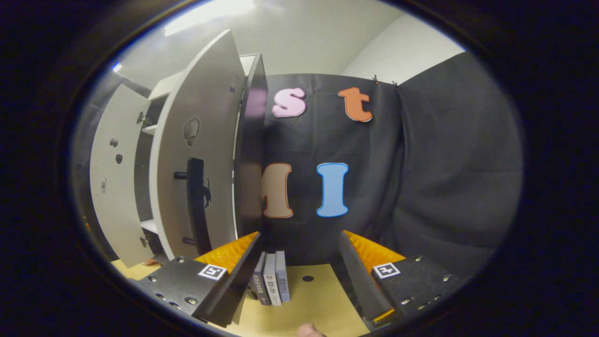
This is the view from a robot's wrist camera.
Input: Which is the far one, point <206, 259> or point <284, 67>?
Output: Point <284, 67>
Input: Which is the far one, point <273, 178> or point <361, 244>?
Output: Point <273, 178>
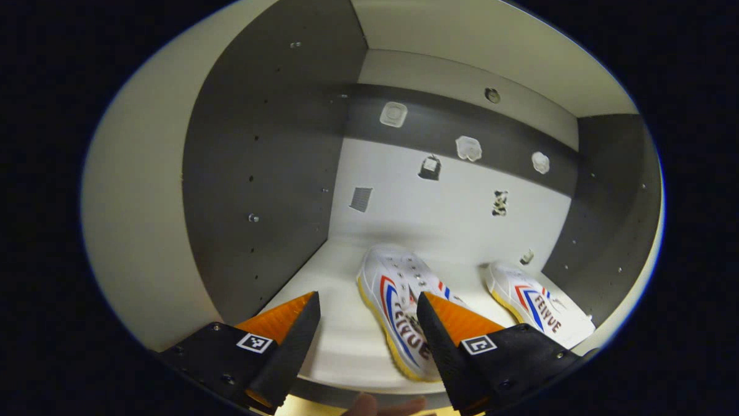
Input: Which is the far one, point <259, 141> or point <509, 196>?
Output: Point <509, 196>
